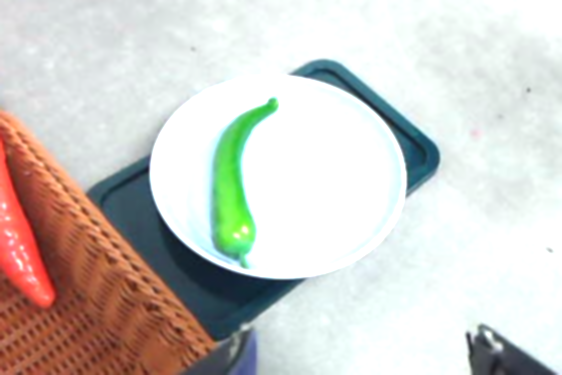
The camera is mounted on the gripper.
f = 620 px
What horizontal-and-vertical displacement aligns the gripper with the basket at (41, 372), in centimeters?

left 20.6 centimeters, down 15.8 centimeters

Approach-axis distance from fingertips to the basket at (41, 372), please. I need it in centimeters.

23.4 centimeters

